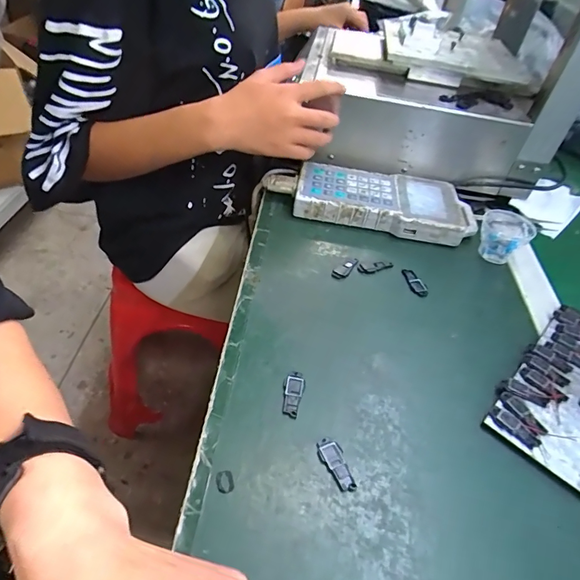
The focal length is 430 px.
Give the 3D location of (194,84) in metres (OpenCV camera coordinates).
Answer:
(-0.117, -0.251, 0.524)

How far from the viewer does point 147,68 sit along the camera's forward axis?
503mm

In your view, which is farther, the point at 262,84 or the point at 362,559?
the point at 262,84

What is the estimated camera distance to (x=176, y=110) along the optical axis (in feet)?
1.559

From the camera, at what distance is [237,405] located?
1.087ft

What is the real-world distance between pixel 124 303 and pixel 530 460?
70.2cm

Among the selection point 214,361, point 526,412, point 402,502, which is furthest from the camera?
point 214,361

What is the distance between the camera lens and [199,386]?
114.2cm

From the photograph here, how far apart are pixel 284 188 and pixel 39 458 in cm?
39.3

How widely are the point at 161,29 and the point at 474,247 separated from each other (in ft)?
1.448

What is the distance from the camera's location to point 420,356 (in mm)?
386

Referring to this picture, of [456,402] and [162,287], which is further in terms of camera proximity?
[162,287]

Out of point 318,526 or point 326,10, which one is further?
point 326,10

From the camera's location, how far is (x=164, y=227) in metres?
0.642

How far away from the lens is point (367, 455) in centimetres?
31.5

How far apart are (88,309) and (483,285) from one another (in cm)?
121.7

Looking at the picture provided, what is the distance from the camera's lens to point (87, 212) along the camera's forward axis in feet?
4.922

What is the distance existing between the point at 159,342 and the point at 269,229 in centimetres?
81.7

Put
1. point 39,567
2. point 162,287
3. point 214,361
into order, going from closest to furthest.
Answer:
point 39,567
point 162,287
point 214,361

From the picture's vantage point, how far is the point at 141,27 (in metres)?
0.466

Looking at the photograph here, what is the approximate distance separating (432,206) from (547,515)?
1.104ft

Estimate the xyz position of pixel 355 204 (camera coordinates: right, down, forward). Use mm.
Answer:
(76, -101, 501)

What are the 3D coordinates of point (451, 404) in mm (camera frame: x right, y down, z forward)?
(133, 94, 354)
